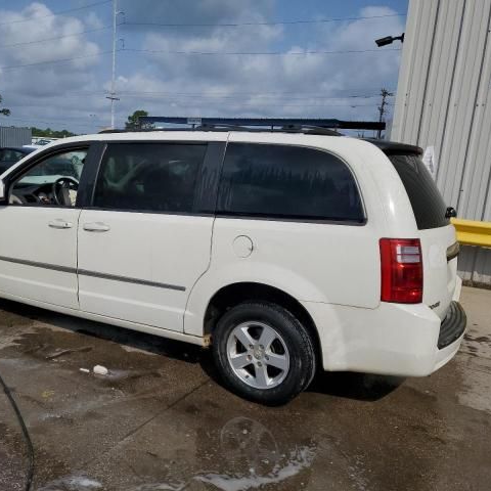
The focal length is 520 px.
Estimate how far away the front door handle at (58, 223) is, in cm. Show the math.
Opposite edges: (48, 223), (72, 225)
Physical size ≈ 19.8 cm
Size in pixels = sqrt((72 - 48)^2 + (225 - 223)^2) = 24 px
Distance from the camera = focal length * physical size / size in pixels = 520 * 19.8 / 24 = 429.0 cm
